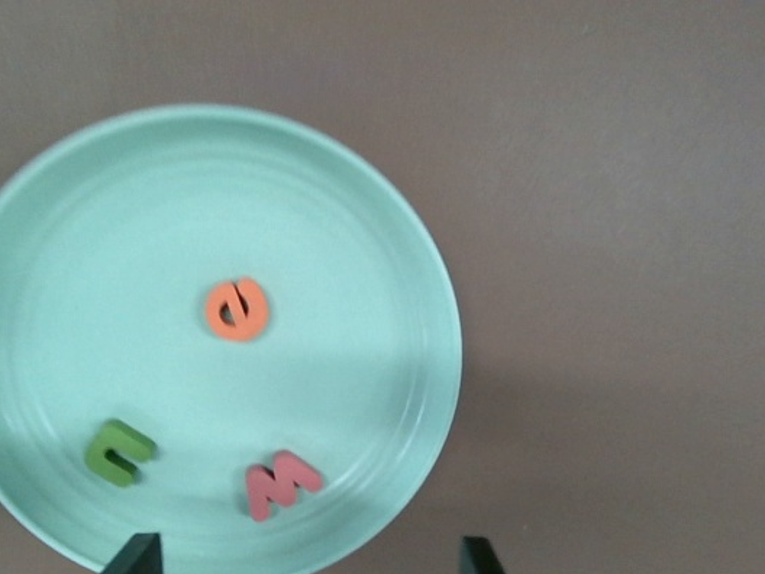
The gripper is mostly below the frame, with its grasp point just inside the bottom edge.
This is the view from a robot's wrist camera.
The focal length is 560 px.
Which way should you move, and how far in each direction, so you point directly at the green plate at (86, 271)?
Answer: Left: 94 mm, up: 84 mm
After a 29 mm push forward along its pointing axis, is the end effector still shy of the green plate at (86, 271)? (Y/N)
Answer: Y
